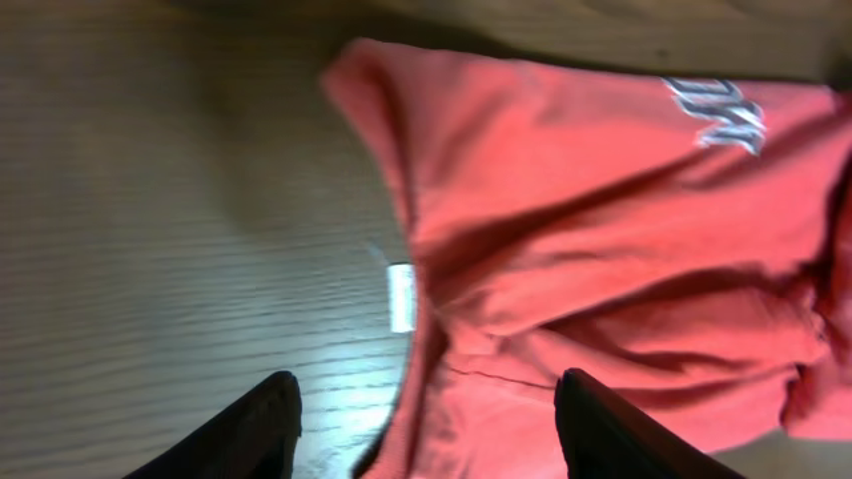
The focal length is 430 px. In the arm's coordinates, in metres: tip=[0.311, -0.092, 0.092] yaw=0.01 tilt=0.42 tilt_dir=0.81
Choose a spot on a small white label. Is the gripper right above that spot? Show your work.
Small white label: at (401, 272)
Where the gripper would land: (358, 280)
Offset right in the image ≈ 0.020 m
Offset up in the image ≈ 0.003 m
Image right, in the arm's axes = (cos(yaw), sin(yaw)) = (cos(0.01), sin(0.01)) = (1.000, 0.010)
Image up, in the arm's axes = (-sin(yaw), cos(yaw)) = (-0.010, 1.000)
Move = offset right × image right + offset up × image up = 0.020 × (1.000, 0.010) + 0.003 × (-0.010, 1.000) = (0.020, 0.003) m
Goal = tip + move = (0.311, -0.092) + (0.020, 0.003) = (0.331, -0.089) m
Distance to move = √(0.020² + 0.003²) = 0.02022 m
Lined up (within 0.02 m)? 0.02022 ≥ 0.02, so no
